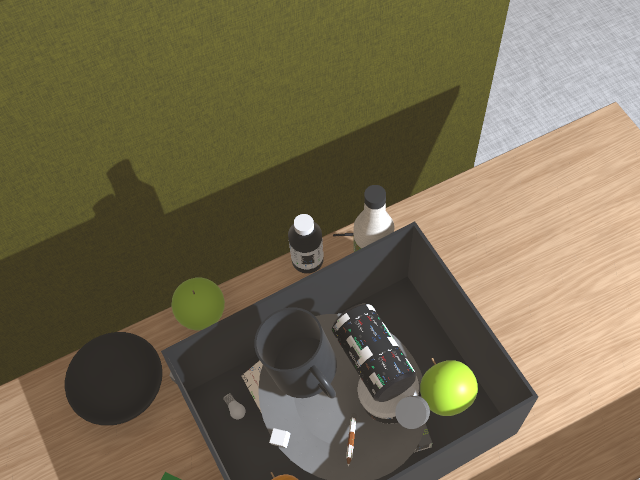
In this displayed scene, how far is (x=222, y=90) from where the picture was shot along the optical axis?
61.11 inches

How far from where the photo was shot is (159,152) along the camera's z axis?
1.612m

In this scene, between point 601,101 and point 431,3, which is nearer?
point 431,3

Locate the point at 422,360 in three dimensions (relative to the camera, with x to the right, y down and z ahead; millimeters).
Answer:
(156, 184, 1313)

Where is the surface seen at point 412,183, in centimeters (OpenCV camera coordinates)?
(23.6, -14.4, 219.6)

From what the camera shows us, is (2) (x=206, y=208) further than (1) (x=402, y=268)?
Yes

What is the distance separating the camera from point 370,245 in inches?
48.07

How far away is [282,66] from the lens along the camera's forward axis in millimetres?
1577

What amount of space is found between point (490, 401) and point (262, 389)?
349 millimetres

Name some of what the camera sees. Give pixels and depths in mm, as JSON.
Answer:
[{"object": "bowl", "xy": [113, 378], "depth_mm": 1316}, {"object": "mug", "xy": [292, 349], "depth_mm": 1199}]

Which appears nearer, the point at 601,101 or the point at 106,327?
the point at 106,327

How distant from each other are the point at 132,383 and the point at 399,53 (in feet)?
2.757

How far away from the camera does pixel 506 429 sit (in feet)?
3.881

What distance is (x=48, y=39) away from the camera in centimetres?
127.3

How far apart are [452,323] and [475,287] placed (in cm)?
11.5

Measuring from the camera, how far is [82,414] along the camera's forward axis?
1264 mm

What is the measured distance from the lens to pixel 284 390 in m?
1.156

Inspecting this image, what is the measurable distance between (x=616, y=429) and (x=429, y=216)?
44.0 centimetres
